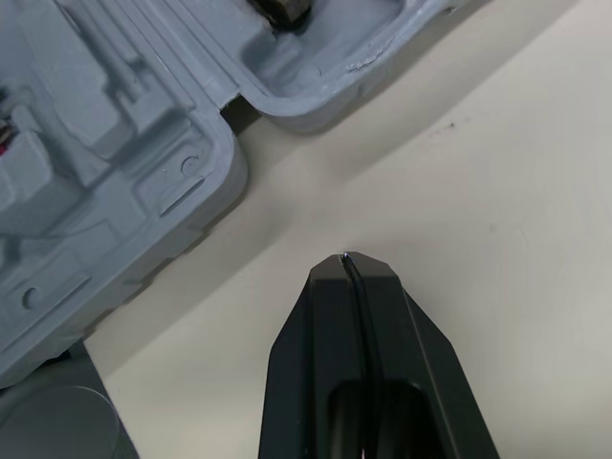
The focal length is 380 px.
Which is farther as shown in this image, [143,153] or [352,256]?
[143,153]

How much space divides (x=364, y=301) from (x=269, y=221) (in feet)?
0.182

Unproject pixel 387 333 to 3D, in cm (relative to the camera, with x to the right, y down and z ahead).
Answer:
(1.4, 1.8, 6.4)

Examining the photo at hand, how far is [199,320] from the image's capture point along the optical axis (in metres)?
0.118

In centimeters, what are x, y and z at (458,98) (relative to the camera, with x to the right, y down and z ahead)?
(4.6, -4.0, 11.4)

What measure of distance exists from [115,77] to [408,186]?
0.330 feet

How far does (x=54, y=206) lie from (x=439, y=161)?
124mm

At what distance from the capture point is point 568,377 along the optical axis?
9.4cm

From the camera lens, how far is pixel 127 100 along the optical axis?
12.1 centimetres

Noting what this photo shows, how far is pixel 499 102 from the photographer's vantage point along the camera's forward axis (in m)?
0.111

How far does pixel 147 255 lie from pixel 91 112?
0.053 meters

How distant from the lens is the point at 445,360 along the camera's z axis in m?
0.063

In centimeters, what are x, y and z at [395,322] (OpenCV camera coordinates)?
(1.5, 1.6, 6.6)

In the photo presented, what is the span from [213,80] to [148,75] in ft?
0.085

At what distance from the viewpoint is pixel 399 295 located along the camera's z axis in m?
0.073

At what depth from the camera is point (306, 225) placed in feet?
0.381

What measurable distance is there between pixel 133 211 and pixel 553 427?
0.433 ft

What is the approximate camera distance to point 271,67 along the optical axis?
118 millimetres

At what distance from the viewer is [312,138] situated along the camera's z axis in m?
0.118
